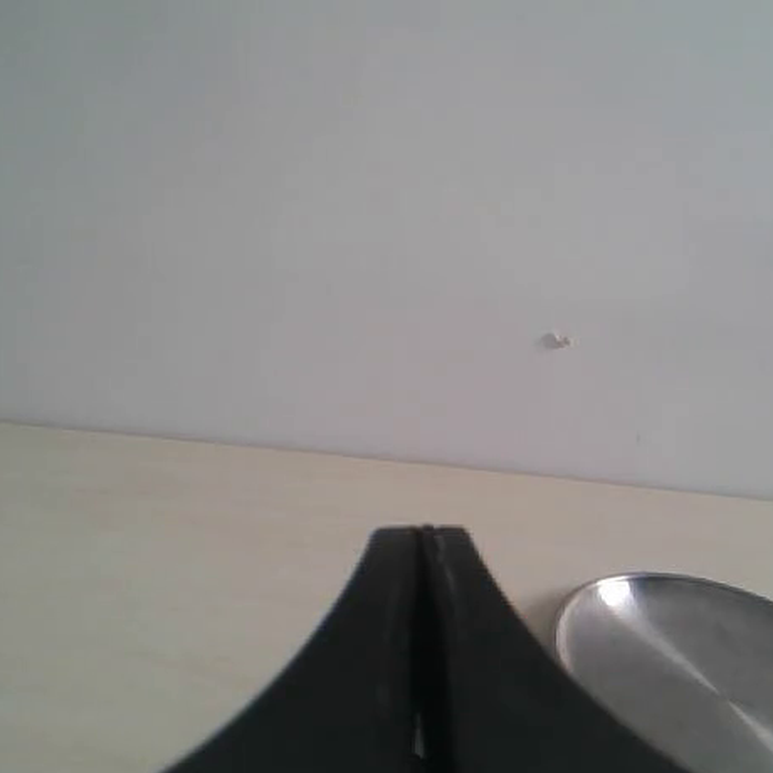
Question: How big is the sideways gap from the hand to the plate at pixel (x=740, y=689), and which way, in inches?
Answer: 7.2 to the right

Question: How much up-down offset separates the plate at pixel (x=740, y=689) from the TCP's approach line in the tool frame, in inches?
Answer: 10.5 down

Question: How much reach is still needed along the approach axis to get level with the plate at pixel (x=740, y=689), in inches?
Answer: 11.0

